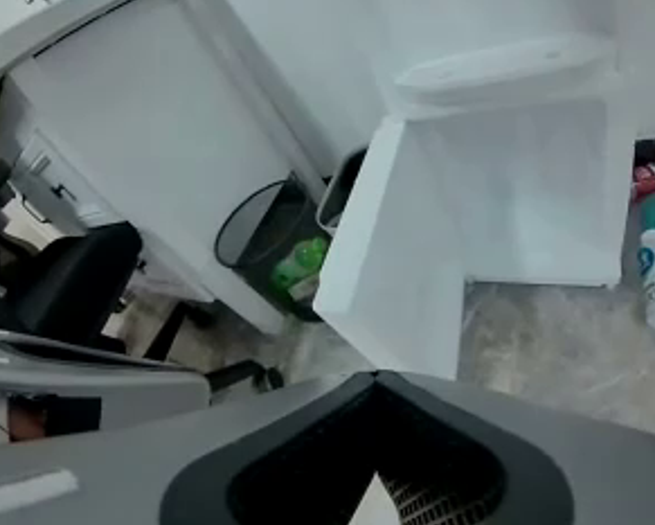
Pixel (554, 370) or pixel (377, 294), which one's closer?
pixel (377, 294)
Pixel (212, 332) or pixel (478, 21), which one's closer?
pixel (478, 21)
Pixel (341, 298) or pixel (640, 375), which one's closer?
pixel (341, 298)
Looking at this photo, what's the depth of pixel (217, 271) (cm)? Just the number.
70.8
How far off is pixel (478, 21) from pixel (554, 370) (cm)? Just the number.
51.9
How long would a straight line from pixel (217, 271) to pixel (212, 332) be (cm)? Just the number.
36.4
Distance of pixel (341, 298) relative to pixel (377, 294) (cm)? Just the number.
4.6
